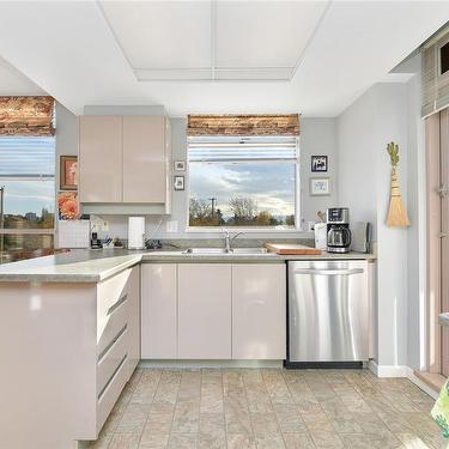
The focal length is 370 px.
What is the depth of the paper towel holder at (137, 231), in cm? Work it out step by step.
Edges: (136, 216), (136, 249)
True size: about 31.7 cm
Apparent size = 249 - 216 = 33 px
Distance from the camera = focal length * true size / apparent size = 370 * 31.7 / 33 = 355.4 cm
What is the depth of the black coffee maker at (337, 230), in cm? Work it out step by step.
Edges: (338, 207), (338, 253)
True size: about 39.2 cm
Apparent size = 253 - 207 = 46 px
Distance from the camera = focal length * true size / apparent size = 370 * 39.2 / 46 = 315.3 cm
